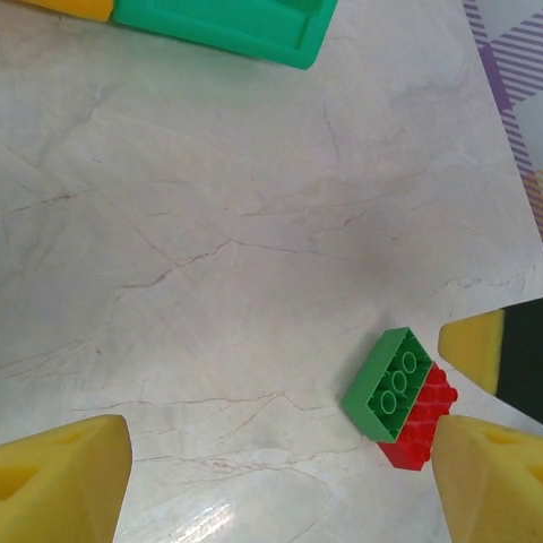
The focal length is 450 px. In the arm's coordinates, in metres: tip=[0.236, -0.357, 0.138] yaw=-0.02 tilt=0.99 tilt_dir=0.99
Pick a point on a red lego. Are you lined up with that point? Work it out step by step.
Red lego: pixel (410, 453)
Where the gripper would land if lowered straight down: (100, 435)
Error right in the image ≈ 0.171 m
Error up in the image ≈ -0.013 m
Image right, in the arm's axes = (cos(yaw), sin(yaw)) = (cos(-0.02), sin(-0.02)) = (1.000, -0.020)
Image up, in the arm's axes = (-sin(yaw), cos(yaw)) = (0.020, 1.000)
Move = error right × image right + error up × image up = 0.171 × (1.000, -0.020) + (-0.013) × (0.020, 1.000) = (0.171, -0.016) m
Target = tip + move = (0.236, -0.357) + (0.171, -0.016) = (0.407, -0.373) m
Length of the move = √(0.171² + (-0.016)²) = 0.172 m
Lined up (within 0.02 m)? 0.172 ≥ 0.02, so no
